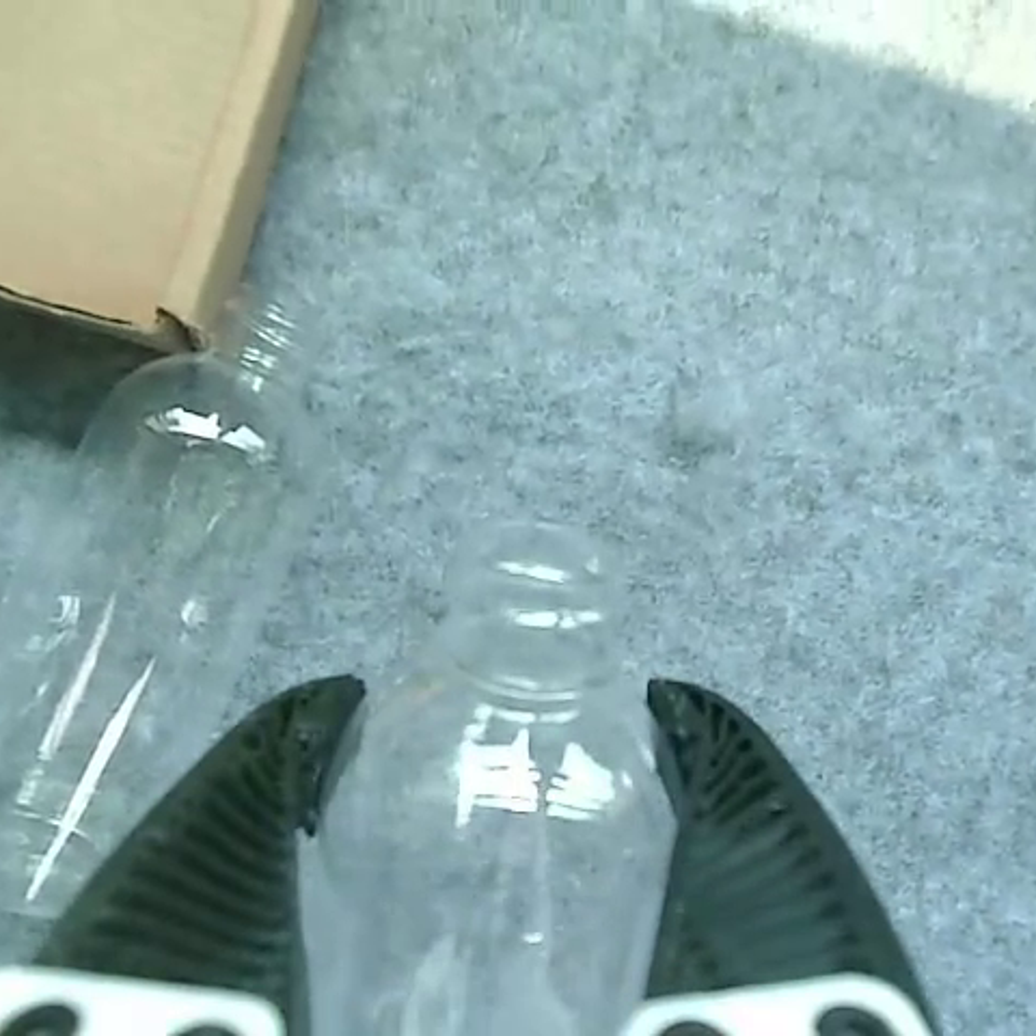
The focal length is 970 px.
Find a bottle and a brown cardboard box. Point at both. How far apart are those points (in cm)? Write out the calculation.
Bottle: at (111, 652), depth ≈ 19.1 cm
Brown cardboard box: at (63, 156), depth ≈ 18.9 cm
Difference in the image plane ≈ 9.7 cm
Depth difference = 19.1 − 18.9 = 0.2 cm
Straight-line distance = √(difference in the image plane² + depth difference²) = √(9.7² + 0.2²) = 9.7 cm
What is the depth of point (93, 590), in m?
0.190
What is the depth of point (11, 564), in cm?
18.7
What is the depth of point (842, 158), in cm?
22.1
